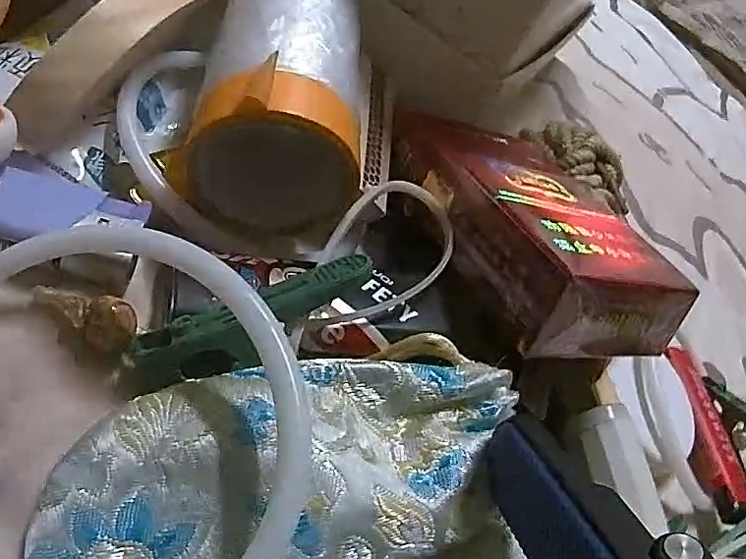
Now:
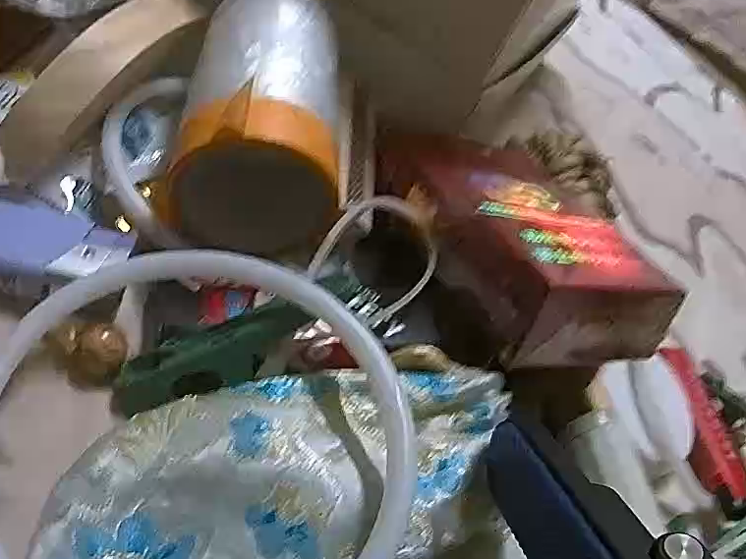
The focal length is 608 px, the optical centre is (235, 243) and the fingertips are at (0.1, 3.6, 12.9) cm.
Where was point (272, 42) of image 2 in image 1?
[296, 18]
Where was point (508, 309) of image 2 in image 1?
[524, 299]
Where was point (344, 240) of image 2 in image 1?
[360, 222]
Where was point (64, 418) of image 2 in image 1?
[67, 395]
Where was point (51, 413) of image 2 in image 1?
[55, 389]
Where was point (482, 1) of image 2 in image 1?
out of view
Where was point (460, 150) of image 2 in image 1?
[476, 138]
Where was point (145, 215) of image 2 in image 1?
[160, 187]
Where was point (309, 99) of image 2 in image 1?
[330, 76]
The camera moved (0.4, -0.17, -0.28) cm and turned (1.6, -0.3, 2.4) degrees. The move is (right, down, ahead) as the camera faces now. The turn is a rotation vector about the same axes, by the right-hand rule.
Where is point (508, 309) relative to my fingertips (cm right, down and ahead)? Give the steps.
In image 1: (524, 299)
Lens distortion: too large to triangulate
Depth: about 12.1 cm
Right of the camera: about 5.9 cm
Down from the camera: about 1.4 cm
From the fingertips = (right, down, depth) - fingertips = (5.9, 1.4, 12.1) - (0.1, 3.6, 12.9) = (5.8, -2.2, -0.8) cm
If I closed now, would that point be between the fingertips? no
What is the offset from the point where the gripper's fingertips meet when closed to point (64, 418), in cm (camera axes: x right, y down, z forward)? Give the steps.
In image 1: (67, 395)
Lens distortion: too large to triangulate
Depth: about 11.9 cm
Right of the camera: about -3.5 cm
Down from the camera: about 3.6 cm
From the fingertips = (right, down, depth) - fingertips = (-3.5, 3.6, 11.9) - (0.1, 3.6, 12.9) = (-3.6, 0.0, -1.0) cm
If I closed now, would that point be between the fingertips? maybe
